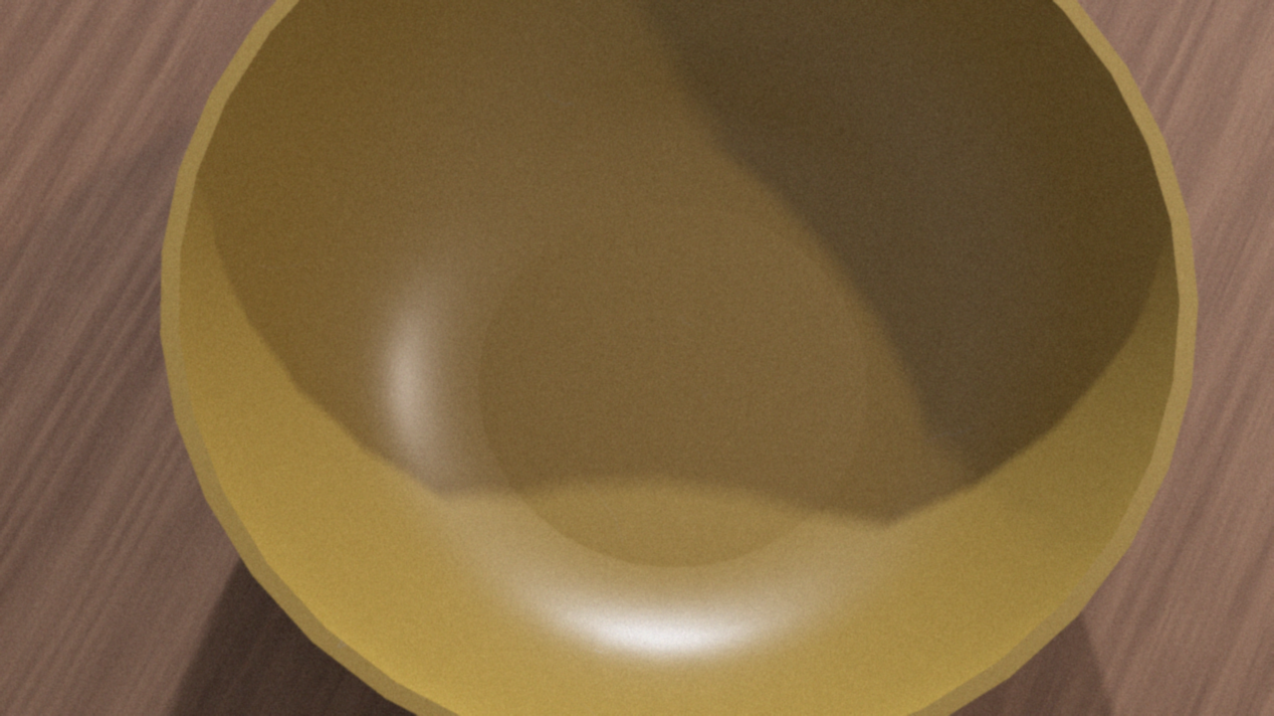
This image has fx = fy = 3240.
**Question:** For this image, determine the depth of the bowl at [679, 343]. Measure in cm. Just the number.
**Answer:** 57.0

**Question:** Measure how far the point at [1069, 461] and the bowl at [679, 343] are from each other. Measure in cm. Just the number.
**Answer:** 7.5

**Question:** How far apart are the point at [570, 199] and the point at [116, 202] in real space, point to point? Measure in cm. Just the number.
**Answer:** 8.2

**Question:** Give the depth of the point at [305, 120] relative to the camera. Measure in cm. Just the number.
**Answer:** 55.3

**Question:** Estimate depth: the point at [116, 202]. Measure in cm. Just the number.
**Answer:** 58.3

